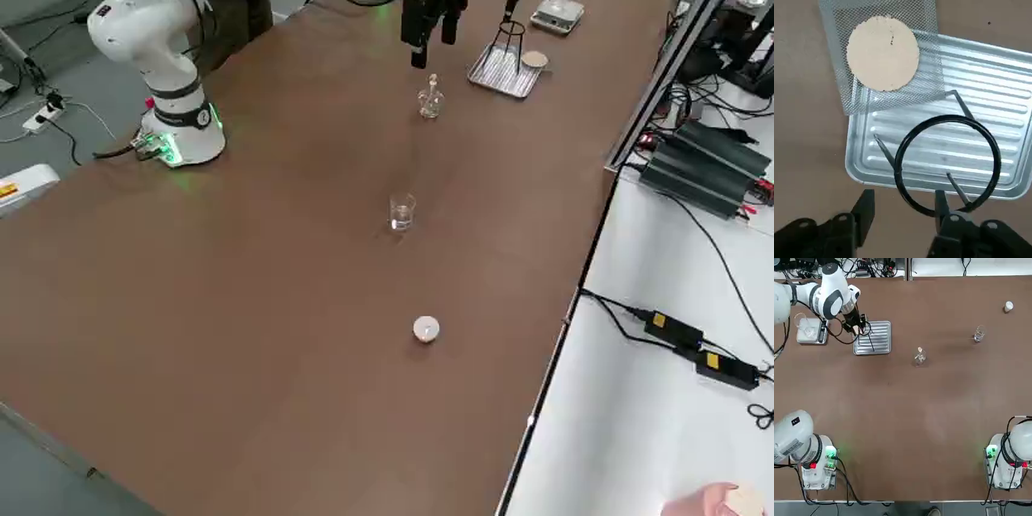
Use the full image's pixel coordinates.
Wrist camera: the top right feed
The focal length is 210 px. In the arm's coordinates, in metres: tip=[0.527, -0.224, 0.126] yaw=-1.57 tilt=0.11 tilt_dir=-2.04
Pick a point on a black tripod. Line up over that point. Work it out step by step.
Black tripod: at (948, 118)
Going straight down, the gripper lands at: (905, 199)
Gap right in the image ≈ 0.031 m
Gap up in the image ≈ 0.061 m
Image right, in the arm's axes = (cos(yaw), sin(yaw)) = (cos(-1.57), sin(-1.57)) = (0.001, -1.000)
Image up, in the arm's axes = (-sin(yaw), cos(yaw)) = (1.000, 0.001)
Move = gap right × image right + gap up × image up = 0.031 × (0.001, -1.000) + 0.061 × (1.000, 0.001) = (0.061, -0.031) m
Goal = tip + move = (0.527, -0.224) + (0.061, -0.031) = (0.588, -0.255) m
Length of the move = √(0.061² + (-0.031)²) = 0.068 m
Already lined up (within 0.02 m)? 0.068 ≥ 0.02, so no
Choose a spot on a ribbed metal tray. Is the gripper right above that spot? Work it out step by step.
Ribbed metal tray: at (1023, 107)
Going straight down, the gripper lands at: (905, 199)
Gap right in the image ≈ 0.165 m
Gap up in the image ≈ 0.060 m
Image right, in the arm's axes = (cos(yaw), sin(yaw)) = (cos(-1.57), sin(-1.57)) = (0.001, -1.000)
Image up, in the arm's axes = (-sin(yaw), cos(yaw)) = (1.000, 0.001)
Move = gap right × image right + gap up × image up = 0.165 × (0.001, -1.000) + 0.060 × (1.000, 0.001) = (0.060, -0.165) m
Goal = tip + move = (0.527, -0.224) + (0.060, -0.165) = (0.587, -0.389) m
Length of the move = √(0.060² + (-0.165)²) = 0.176 m
Lined up (within 0.02 m)? 0.176 ≥ 0.02, so no
